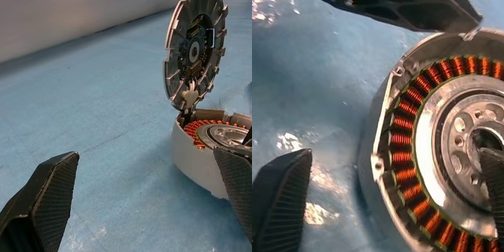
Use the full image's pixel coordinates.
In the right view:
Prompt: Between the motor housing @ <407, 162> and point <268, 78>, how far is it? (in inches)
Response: 3.1

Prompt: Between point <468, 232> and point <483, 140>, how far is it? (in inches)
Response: 1.5

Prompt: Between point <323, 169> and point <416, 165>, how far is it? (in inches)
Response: 1.7

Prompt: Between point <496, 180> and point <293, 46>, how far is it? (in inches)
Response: 4.4

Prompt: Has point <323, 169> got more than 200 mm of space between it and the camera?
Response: No

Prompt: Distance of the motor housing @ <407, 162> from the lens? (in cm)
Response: 11.1

